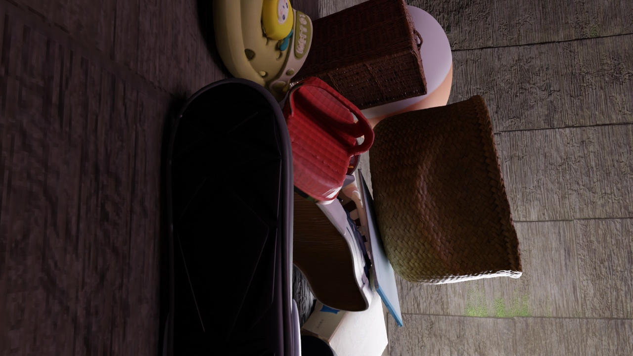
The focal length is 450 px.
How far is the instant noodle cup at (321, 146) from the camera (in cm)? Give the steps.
Edges: (291, 141), (369, 141)
Physical size parallel to the image plane ≈ 10.9 cm
Size in pixels = 369 − 291 = 78 px
Depth = focal length × physical size / size in pixels = 450 × 10.9 / 78 = 62.9 cm
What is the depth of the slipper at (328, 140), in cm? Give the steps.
Edges: (318, 77), (318, 203)
Physical size parallel to the image plane ≈ 13.3 cm
Size in pixels = 203 − 77 = 126 px
Depth = focal length × physical size / size in pixels = 450 × 13.3 / 126 = 47.5 cm
